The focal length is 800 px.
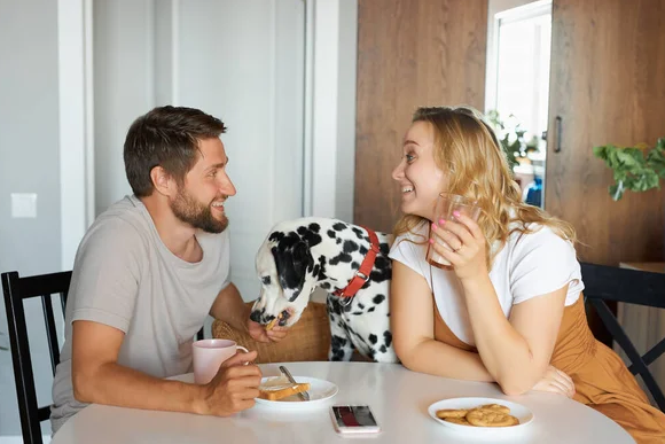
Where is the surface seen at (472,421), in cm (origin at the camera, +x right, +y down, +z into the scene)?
(24, 34, 134)

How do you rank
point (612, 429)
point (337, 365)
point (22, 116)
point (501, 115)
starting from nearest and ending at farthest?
1. point (612, 429)
2. point (337, 365)
3. point (22, 116)
4. point (501, 115)

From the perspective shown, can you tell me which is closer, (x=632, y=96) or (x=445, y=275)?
(x=445, y=275)

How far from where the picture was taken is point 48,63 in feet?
11.1

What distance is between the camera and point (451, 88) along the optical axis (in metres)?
3.91

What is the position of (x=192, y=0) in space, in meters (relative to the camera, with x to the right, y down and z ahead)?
(-0.71, -1.12, 4.02)

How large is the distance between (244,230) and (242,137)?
18.8 inches

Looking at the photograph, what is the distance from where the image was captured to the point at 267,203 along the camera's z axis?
413 centimetres

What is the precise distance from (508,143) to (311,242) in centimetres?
232

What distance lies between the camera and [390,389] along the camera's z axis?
1.60m

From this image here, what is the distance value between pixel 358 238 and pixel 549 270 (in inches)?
20.0

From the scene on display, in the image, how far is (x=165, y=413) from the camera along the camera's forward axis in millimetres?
1444

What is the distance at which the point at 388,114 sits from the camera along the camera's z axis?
387cm

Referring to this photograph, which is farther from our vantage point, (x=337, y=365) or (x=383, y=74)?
(x=383, y=74)

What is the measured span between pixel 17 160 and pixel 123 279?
6.17 ft

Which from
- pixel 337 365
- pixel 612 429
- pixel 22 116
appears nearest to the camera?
pixel 612 429

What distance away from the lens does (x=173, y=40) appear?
3.98m

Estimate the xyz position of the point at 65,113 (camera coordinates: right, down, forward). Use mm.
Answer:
(-1135, -464, 3393)

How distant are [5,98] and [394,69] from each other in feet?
5.81

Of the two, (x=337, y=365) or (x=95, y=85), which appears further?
(x=95, y=85)

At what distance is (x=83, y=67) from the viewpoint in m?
3.39

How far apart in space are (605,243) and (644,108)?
70 cm

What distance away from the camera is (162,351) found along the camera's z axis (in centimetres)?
197
